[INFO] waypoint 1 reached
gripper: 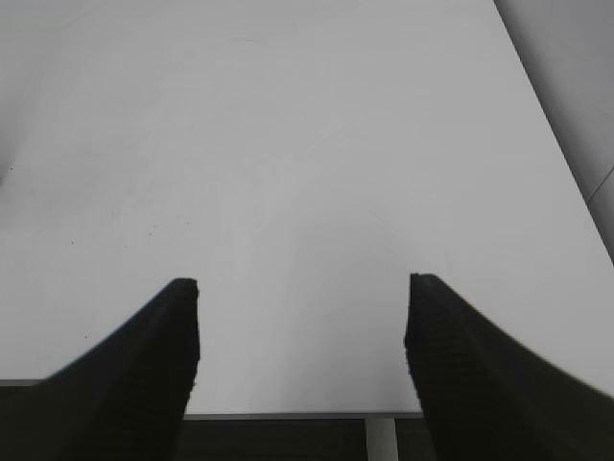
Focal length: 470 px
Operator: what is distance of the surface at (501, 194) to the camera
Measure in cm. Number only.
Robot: 42.9
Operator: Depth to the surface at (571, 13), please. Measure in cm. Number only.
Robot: 50.3
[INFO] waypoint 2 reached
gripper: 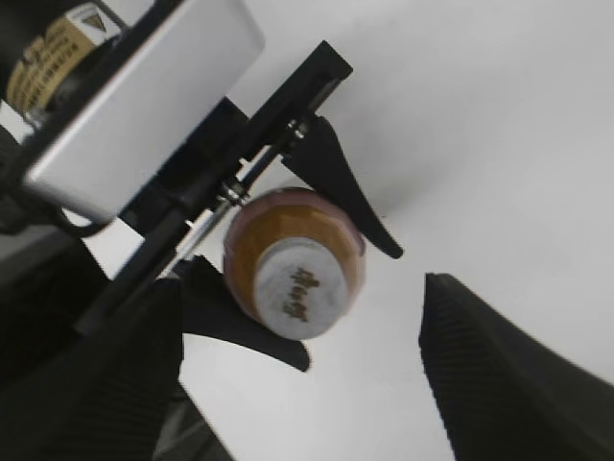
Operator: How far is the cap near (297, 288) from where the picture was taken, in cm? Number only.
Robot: 14.4
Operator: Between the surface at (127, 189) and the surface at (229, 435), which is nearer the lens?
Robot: surface at (127, 189)
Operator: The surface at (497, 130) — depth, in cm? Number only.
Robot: 35.7
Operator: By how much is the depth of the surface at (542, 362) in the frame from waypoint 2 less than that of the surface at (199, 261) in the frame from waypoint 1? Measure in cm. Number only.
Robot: 31.2
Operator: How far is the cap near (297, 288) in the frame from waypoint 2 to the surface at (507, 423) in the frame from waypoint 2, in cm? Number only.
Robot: 7.7
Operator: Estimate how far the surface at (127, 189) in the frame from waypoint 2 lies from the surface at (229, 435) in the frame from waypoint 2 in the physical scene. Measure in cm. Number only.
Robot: 30.5
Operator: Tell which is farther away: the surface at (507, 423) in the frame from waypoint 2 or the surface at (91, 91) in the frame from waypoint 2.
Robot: surface at (91, 91) in the frame from waypoint 2
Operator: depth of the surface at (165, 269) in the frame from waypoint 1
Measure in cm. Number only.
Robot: 38.8
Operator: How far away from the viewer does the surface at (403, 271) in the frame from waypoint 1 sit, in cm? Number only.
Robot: 38.4
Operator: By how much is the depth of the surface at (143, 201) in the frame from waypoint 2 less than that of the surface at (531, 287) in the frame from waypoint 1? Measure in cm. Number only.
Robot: 20.0
